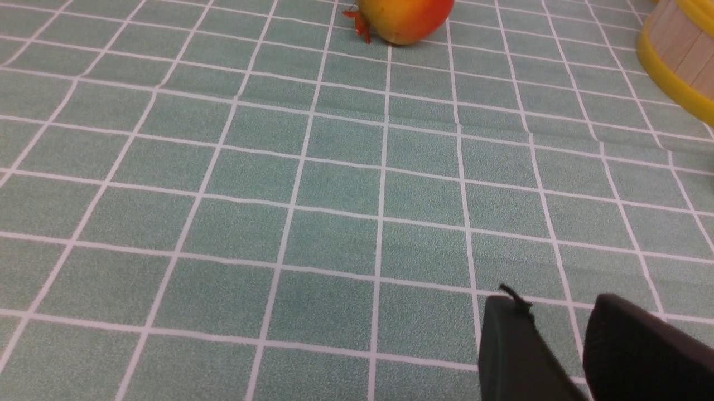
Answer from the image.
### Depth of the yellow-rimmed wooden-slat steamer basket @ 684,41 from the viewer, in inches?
Looks like 15.4 in.

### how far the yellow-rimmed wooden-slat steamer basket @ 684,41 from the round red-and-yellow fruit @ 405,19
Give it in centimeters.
Straight line: 22.1 cm.

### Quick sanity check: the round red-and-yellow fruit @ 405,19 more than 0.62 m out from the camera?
no

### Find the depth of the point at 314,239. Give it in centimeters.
It's roughly 25.9 cm from the lens.

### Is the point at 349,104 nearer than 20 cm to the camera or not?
no

